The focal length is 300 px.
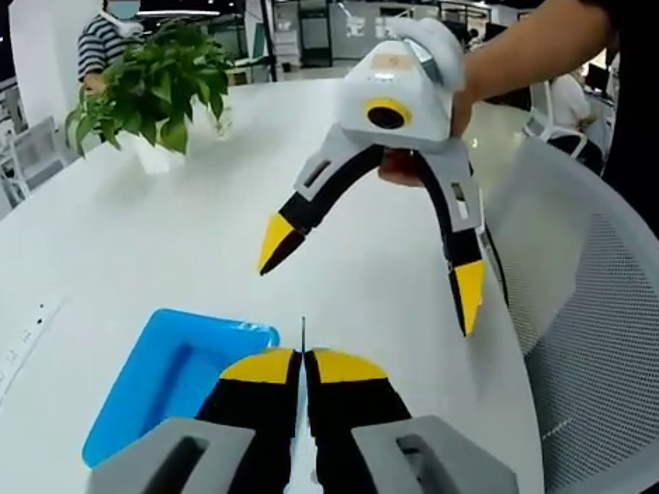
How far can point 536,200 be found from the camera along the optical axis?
327 mm

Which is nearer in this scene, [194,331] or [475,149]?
[194,331]

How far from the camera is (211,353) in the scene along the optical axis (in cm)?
26.0

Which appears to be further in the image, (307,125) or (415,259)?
(307,125)

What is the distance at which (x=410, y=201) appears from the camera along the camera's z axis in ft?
1.53

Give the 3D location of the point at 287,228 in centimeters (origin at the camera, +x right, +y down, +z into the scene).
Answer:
(-3.2, -1.4, 22.4)

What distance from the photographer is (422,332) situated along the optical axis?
0.926ft

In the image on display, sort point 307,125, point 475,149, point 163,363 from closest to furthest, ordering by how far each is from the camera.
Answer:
point 163,363 → point 307,125 → point 475,149

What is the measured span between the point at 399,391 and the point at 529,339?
18.2cm

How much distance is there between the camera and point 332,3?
457.5cm

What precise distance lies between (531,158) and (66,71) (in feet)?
10.87

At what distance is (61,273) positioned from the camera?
0.33 metres

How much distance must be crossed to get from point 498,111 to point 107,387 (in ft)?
17.84

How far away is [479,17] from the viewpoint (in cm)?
413.0

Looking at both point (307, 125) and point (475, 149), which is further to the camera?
point (475, 149)

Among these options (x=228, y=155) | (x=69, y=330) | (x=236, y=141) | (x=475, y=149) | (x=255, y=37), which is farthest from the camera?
(x=475, y=149)

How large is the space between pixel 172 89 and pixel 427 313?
0.55m

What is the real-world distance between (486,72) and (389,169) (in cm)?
14.2

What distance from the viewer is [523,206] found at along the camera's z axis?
0.35 meters

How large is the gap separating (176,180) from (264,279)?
1.216 ft

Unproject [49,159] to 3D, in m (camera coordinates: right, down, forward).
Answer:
(-2.210, -0.625, 1.491)

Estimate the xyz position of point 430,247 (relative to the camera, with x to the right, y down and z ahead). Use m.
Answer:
(0.135, 0.002, 0.381)

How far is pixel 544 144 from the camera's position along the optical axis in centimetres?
30.9
